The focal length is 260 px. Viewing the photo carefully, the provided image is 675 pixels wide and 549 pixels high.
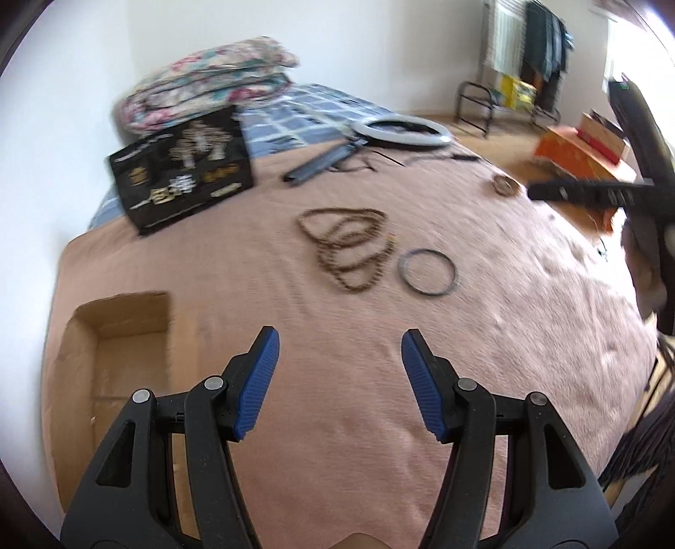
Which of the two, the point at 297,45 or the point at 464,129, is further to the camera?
the point at 464,129

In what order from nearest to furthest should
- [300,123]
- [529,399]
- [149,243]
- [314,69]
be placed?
1. [529,399]
2. [149,243]
3. [300,123]
4. [314,69]

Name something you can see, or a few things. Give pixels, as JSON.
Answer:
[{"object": "thin bangle ring", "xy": [427, 272]}, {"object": "brown beaded necklace", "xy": [346, 249]}, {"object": "open cardboard box", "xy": [114, 338]}, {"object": "small woven bracelet", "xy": [505, 186]}]

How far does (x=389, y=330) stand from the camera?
243 mm

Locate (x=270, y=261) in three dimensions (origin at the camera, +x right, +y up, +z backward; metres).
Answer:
(-0.082, 0.007, -0.308)

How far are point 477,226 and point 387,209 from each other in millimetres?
139

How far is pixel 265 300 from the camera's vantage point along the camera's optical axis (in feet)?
0.89

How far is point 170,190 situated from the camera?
1.105ft

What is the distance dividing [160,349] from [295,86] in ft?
5.00

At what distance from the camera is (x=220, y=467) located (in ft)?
0.14

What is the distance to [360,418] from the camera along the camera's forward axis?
189 mm

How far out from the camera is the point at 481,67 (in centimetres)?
121.3

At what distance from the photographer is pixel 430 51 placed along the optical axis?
53.49 inches

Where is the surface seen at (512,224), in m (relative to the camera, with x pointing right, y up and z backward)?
(0.281, 0.069, -0.349)

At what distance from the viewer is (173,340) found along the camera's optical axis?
17.0cm

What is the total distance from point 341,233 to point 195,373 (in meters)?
0.24

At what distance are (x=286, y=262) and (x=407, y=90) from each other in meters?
1.91

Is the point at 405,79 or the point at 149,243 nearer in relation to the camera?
the point at 149,243
